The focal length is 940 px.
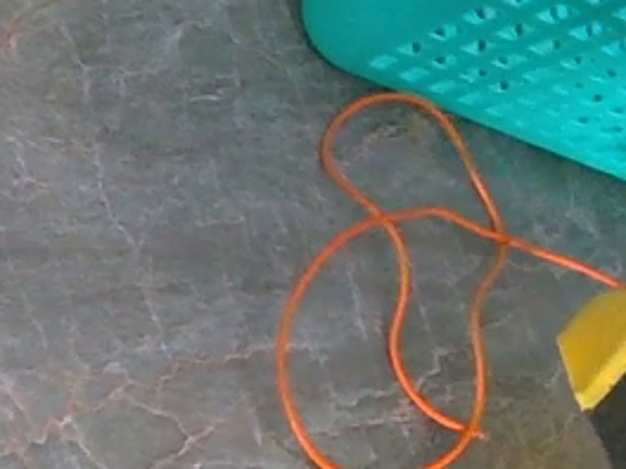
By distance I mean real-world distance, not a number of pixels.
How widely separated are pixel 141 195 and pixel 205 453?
61 millimetres

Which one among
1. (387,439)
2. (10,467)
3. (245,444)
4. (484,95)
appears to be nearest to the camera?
(10,467)

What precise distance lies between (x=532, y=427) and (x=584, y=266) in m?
0.06

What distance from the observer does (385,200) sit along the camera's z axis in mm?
262

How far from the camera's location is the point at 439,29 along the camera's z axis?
231 millimetres

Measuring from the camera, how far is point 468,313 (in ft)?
0.87

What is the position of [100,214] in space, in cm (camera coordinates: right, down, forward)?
(-4.8, -0.5, 21.4)

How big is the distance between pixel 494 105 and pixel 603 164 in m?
0.06

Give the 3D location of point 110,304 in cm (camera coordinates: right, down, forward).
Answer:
(-4.5, 1.5, 20.8)

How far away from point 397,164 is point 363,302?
0.05 meters

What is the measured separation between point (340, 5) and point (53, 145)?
0.08m

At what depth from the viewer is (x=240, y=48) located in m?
0.25

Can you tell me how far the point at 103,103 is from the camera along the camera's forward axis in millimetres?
224

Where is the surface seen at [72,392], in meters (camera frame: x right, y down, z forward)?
(-0.050, 0.032, 0.197)

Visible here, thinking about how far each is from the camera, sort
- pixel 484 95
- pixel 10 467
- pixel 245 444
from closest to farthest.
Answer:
pixel 10 467 → pixel 245 444 → pixel 484 95

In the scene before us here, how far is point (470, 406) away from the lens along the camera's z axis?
0.831 feet

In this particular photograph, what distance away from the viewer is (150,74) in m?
0.23

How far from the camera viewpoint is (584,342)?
218 mm

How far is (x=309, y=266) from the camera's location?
0.789ft

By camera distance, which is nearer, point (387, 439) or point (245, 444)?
point (245, 444)

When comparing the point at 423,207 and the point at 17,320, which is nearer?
the point at 17,320

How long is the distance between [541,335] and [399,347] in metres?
0.05

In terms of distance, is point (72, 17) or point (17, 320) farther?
point (72, 17)
